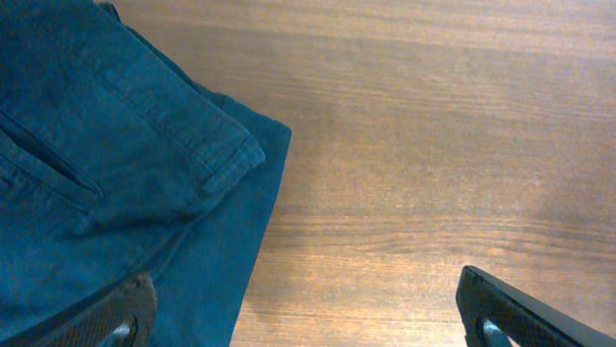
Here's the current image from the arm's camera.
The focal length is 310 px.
### Compute the distance along the gripper's forward axis from the finger tips to the blue fabric at <141, 162>. I need it in inches. Digits only.
4.5

### How much do the fingers need to go left or right to get in line with the blue fabric at <141, 162> (inches)?
left by 4.3

